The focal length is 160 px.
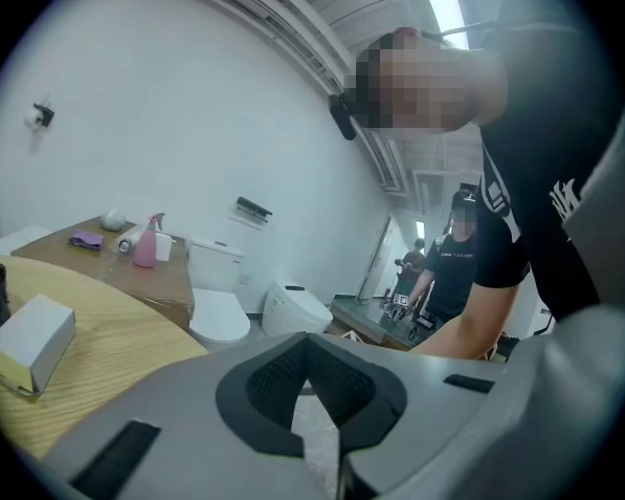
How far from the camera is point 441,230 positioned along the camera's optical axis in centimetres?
325.5

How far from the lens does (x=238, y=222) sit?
3.823 feet

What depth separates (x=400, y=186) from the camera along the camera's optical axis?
2.443 m

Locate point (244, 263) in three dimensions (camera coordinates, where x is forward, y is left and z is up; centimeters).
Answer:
(129.5, 58.8, -11.8)

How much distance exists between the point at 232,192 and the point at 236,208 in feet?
0.401

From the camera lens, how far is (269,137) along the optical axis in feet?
3.683

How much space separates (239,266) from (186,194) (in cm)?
61.2

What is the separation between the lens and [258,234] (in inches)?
51.76

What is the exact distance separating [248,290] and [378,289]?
3.558m

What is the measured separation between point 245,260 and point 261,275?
0.761 feet

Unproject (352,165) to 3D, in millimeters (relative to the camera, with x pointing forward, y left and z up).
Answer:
(1953, -540, 1144)

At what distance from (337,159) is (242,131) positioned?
1143mm

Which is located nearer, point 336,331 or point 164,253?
point 164,253

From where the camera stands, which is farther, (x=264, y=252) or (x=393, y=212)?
(x=393, y=212)

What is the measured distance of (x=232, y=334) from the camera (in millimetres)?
624

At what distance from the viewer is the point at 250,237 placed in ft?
4.187

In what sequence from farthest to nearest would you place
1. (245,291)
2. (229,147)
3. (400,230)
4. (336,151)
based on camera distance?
1. (400,230)
2. (336,151)
3. (245,291)
4. (229,147)

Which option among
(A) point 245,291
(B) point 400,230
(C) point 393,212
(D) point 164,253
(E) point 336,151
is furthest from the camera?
(B) point 400,230

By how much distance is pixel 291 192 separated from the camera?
1.435 m

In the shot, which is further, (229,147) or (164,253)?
(229,147)

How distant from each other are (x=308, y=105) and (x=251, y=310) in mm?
2149

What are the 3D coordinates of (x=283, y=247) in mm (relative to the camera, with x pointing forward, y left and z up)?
(1551, 292, 21)

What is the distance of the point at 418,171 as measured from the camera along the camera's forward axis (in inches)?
75.71
